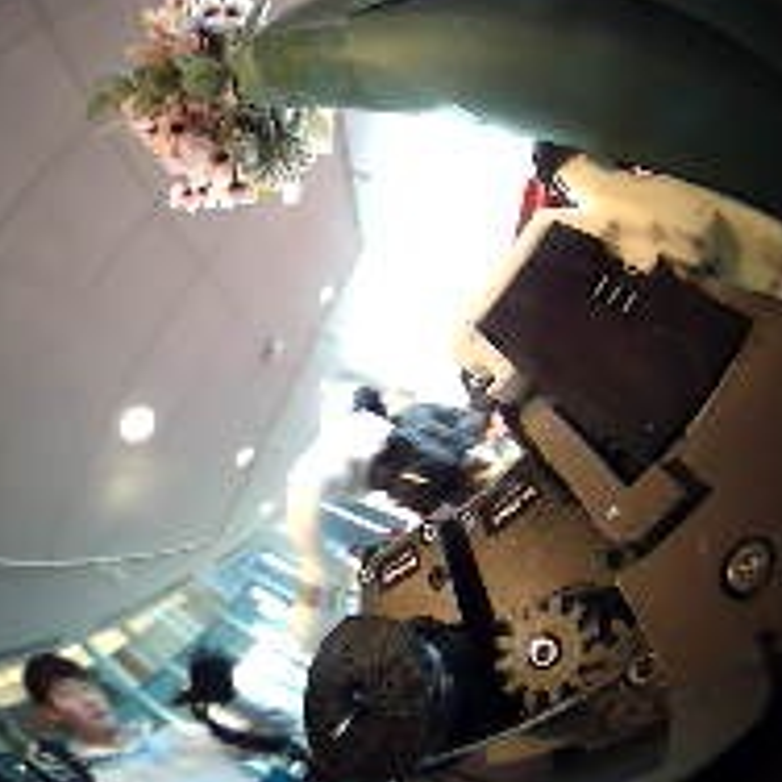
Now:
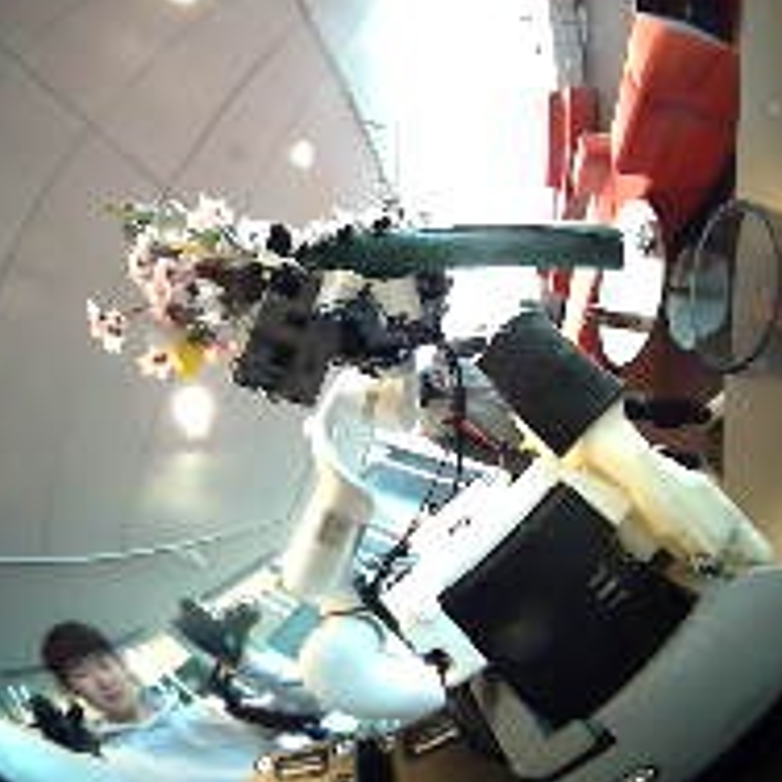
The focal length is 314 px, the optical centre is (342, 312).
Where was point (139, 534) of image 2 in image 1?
[72, 543]
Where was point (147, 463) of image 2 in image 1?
[88, 474]
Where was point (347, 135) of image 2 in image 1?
[334, 177]
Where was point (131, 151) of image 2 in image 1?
[132, 154]
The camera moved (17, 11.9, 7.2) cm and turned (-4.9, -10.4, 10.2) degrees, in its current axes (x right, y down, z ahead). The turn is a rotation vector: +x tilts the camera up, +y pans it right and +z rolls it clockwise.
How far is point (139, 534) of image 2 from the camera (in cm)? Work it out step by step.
In image 1: (72, 543)
Lens distortion: too large to triangulate
Estimated depth ≈ 155.0 cm
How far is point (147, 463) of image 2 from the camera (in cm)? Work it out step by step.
In image 1: (88, 474)
Lens distortion: too large to triangulate
Estimated depth ≈ 165.0 cm
